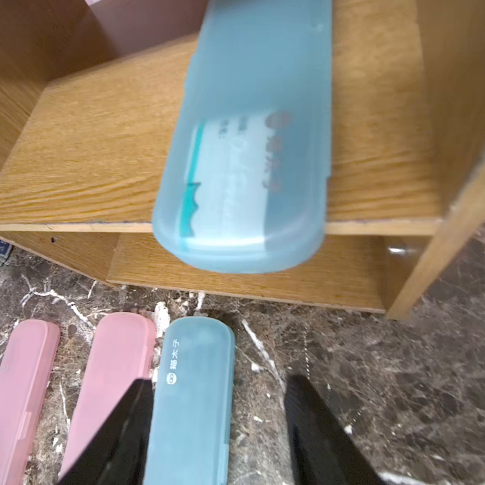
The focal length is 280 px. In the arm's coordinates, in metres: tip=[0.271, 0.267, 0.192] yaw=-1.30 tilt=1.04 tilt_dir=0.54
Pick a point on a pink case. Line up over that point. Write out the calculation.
Pink case: pixel (3, 445)
Where the gripper would land: (299, 404)
Error right in the picture ~ -0.325 m
Error up in the picture ~ -0.042 m
Picture right, in the arm's axes = (cos(yaw), sin(yaw)) = (cos(-1.30), sin(-1.30)) = (0.267, -0.964)
Picture up, in the arm's axes = (-sin(yaw), cos(yaw)) = (0.964, 0.267)
Move = error right * picture right + error up * picture up = -0.325 * (0.267, -0.964) + (-0.042) * (0.964, 0.267) = (-0.127, 0.302) m
Goal = tip + move = (0.271, 0.267) + (-0.127, 0.302) = (0.144, 0.569) m
Distance to move = sqrt((-0.127)**2 + 0.302**2) = 0.328 m
Lined up to begin with (within 0.02 m)? 0.328 >= 0.02, so no
